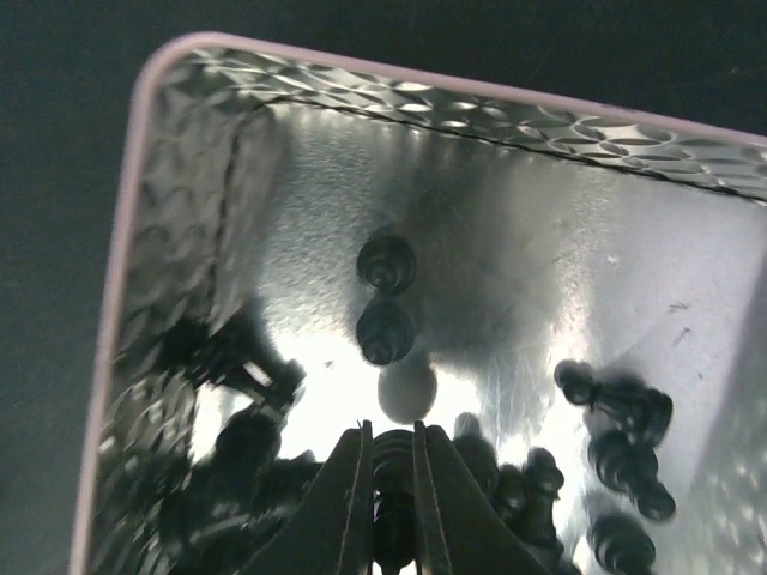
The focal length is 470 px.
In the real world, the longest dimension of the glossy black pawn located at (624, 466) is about 2.5 cm.
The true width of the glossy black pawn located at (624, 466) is 1.3 cm.
